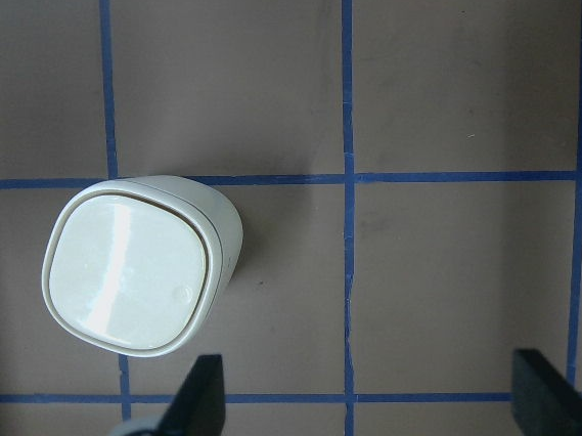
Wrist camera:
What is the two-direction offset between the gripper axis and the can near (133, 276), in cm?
16.2 centimeters to the left, then 2.6 centimeters down
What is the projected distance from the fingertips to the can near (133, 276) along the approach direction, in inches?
7.8 inches
